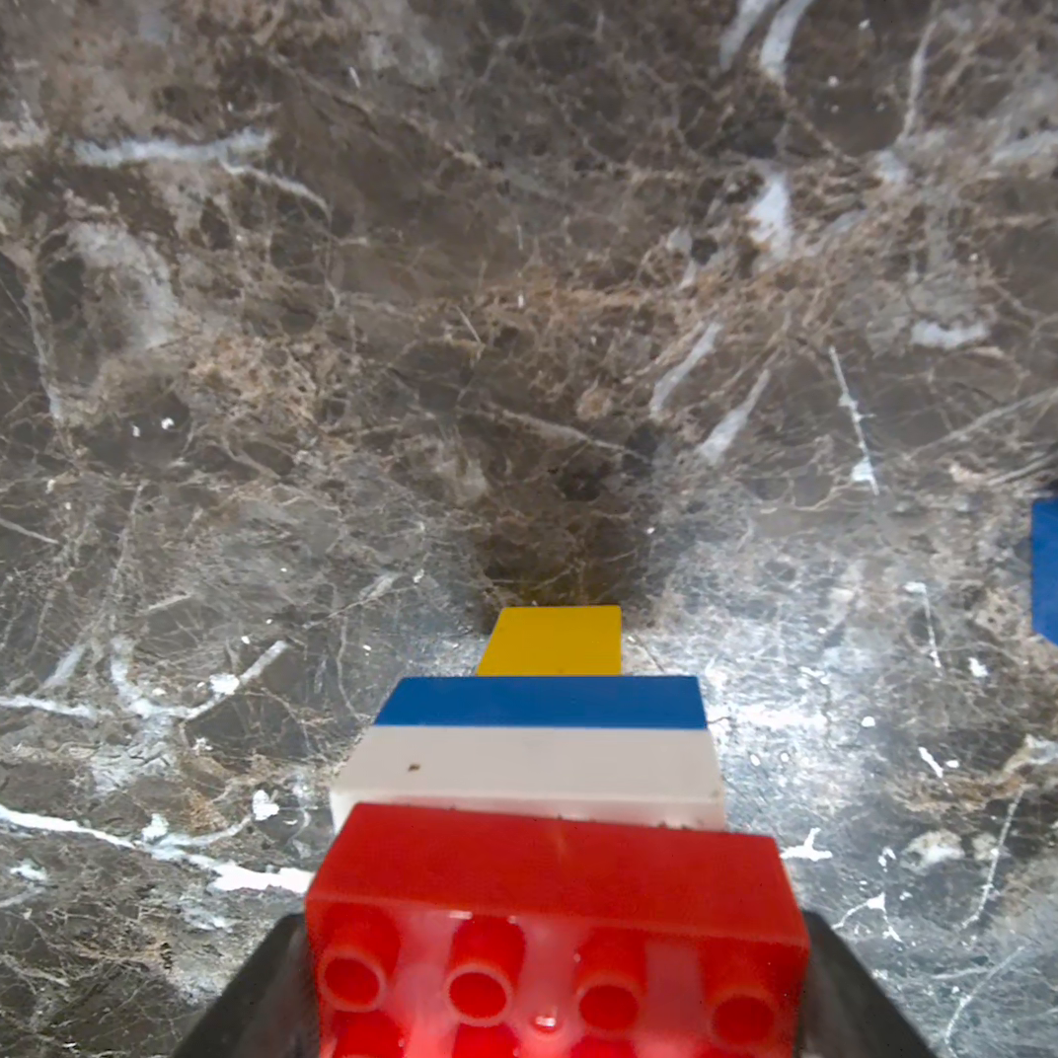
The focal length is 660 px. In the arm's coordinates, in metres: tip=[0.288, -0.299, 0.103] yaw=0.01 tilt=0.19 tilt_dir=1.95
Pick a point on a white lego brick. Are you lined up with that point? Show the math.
White lego brick: at (636, 778)
Where the gripper would land: (547, 955)
Gap right in the picture ≈ 0.013 m
Gap up in the picture ≈ 0.017 m
Picture right, in the arm's axes = (cos(yaw), sin(yaw)) = (cos(0.01), sin(0.01)) = (1.000, 0.010)
Picture up, in the arm's axes = (-sin(yaw), cos(yaw)) = (-0.010, 1.000)
Move = gap right · picture right + gap up · picture up = 0.013 · (1.000, 0.010) + 0.017 · (-0.010, 1.000) = (0.013, 0.017) m
New position = tip + move = (0.288, -0.299) + (0.013, 0.017) = (0.301, -0.282) m
Length of the move = √(0.013² + 0.017²) = 0.021 m
Lined up (within 0.02 m)? 0.021 ≥ 0.02, so no
